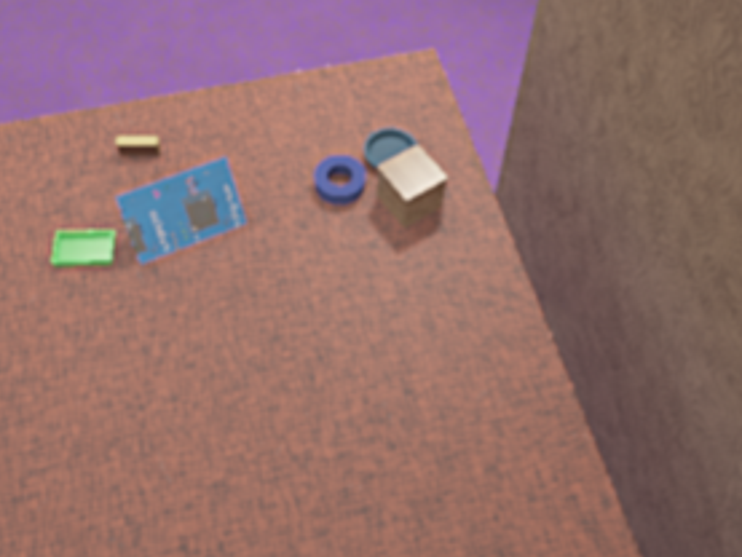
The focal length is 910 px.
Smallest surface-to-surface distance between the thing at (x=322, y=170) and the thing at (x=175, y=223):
93 millimetres
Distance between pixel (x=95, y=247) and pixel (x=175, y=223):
101 millimetres
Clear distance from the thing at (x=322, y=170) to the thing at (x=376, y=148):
13 millimetres
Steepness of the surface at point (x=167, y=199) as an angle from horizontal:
62°
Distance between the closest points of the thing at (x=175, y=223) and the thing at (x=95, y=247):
16 millimetres
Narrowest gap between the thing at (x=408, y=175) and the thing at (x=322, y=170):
16 millimetres
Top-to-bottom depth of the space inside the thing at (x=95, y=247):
8 millimetres
